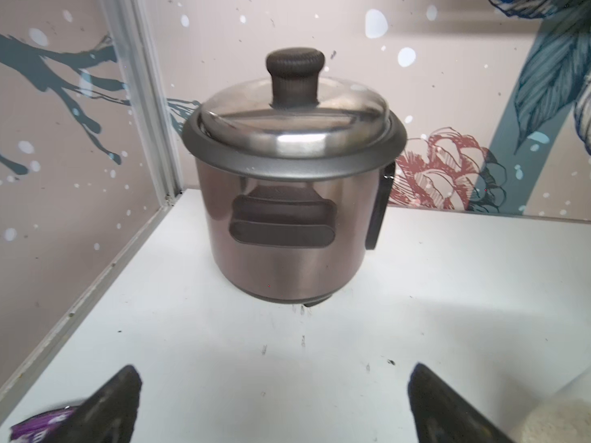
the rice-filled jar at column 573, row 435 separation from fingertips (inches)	8.3
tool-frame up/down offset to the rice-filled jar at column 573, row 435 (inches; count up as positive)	-3.8
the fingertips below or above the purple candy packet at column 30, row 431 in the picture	above
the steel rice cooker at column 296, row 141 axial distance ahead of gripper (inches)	5.3
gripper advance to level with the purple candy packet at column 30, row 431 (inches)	2.1
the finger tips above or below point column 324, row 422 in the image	above
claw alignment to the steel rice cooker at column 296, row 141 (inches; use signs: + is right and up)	(0.7, 1.9)
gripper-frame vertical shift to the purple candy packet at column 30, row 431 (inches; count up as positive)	-5.4
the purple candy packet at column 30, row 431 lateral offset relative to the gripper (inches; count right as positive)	-7.2
